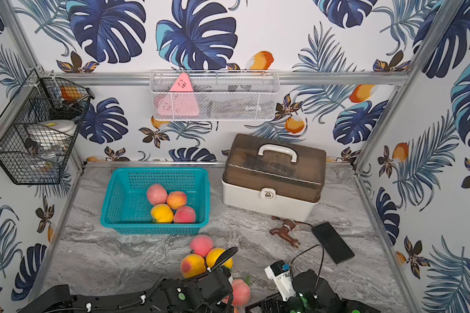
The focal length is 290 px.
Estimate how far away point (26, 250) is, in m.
0.919
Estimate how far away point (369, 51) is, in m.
0.911
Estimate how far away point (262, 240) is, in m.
1.016
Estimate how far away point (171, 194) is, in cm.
107.0
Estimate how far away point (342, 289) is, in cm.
90.2
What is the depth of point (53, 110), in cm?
98.5
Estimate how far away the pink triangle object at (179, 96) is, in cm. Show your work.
Edge pixels: (179, 75), (179, 116)
Physical span ≈ 12.4 cm
Span in the image = 116 - 75 = 41 px
Distance = focal length * physical span / span in the image = 290 * 12.4 / 41 = 87.7 cm
